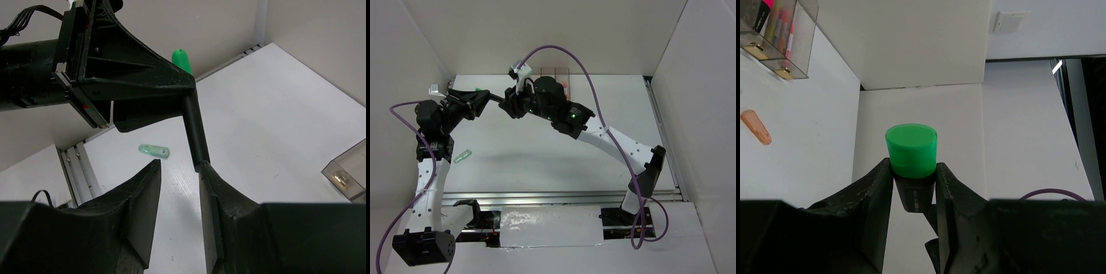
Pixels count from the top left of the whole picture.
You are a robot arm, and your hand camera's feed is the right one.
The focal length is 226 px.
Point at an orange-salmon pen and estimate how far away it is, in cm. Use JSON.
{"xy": [755, 126], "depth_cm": 45.2}
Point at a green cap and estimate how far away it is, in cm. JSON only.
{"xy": [910, 150], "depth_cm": 10.8}
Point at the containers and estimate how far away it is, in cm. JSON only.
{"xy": [780, 37], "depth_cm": 53.2}
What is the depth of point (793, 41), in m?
0.574
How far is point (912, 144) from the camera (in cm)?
10.9
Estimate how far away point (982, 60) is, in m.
0.833
